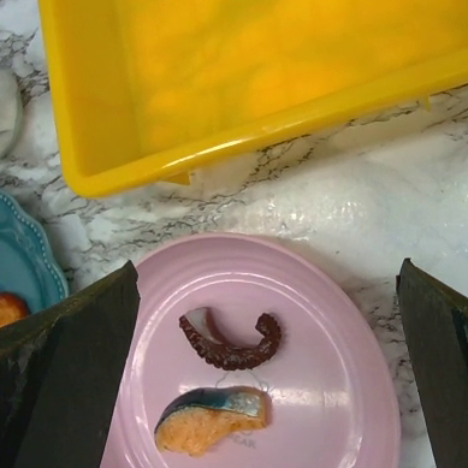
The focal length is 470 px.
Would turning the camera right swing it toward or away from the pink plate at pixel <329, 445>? Toward
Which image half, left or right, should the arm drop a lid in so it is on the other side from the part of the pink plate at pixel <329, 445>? Left
